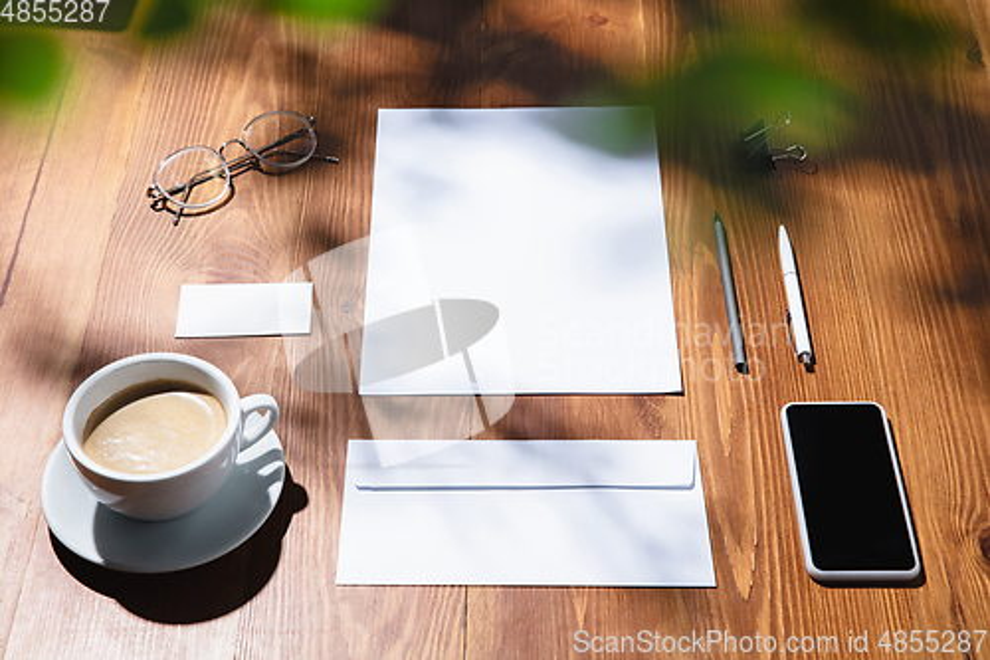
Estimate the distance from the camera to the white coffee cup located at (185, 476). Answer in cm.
60.6 centimetres.

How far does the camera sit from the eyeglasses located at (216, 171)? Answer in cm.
80.8 centimetres.

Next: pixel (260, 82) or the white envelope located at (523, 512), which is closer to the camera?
The white envelope located at (523, 512).

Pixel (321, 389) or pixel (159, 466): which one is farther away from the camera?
Pixel (321, 389).

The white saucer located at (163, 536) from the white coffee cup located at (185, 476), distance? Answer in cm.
6.5 centimetres.

